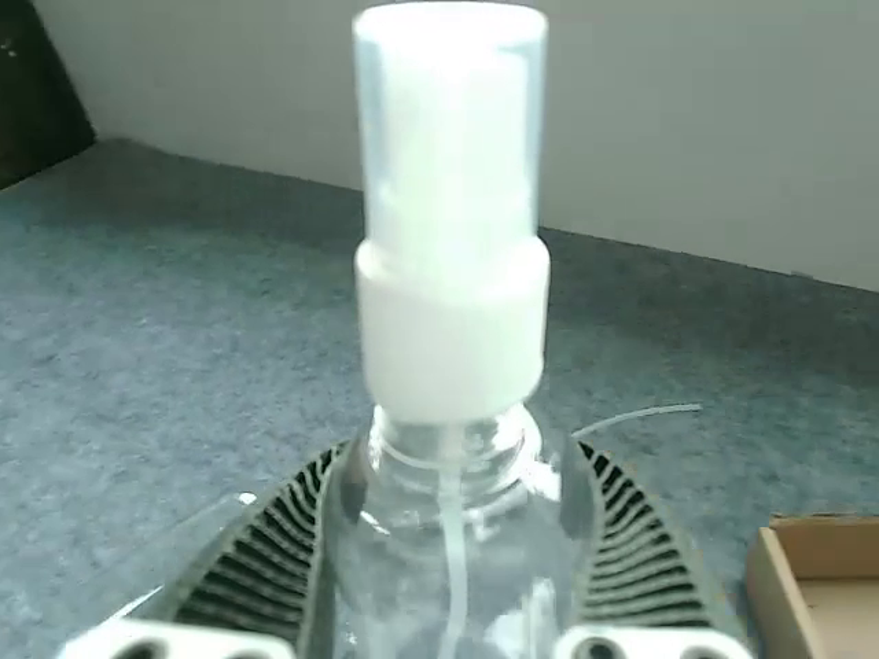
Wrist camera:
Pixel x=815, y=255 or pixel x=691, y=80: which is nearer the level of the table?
Of pixel x=815, y=255 and pixel x=691, y=80, pixel x=815, y=255 is lower.
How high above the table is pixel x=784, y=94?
Pixel x=784, y=94 is 5 inches above the table.
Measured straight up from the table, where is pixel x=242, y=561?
Relative to the table, the height of pixel x=242, y=561 is 7 inches.
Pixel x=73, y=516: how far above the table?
Pixel x=73, y=516 is 0 inches above the table.
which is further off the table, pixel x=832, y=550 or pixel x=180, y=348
The one that's higher is pixel x=832, y=550.
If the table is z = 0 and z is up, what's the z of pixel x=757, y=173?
Relative to the table, the height of pixel x=757, y=173 is 3 inches.
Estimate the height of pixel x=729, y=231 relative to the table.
Measured up from the table, pixel x=729, y=231 is at 1 inch.
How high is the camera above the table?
The lens's height over the table is 11 inches.
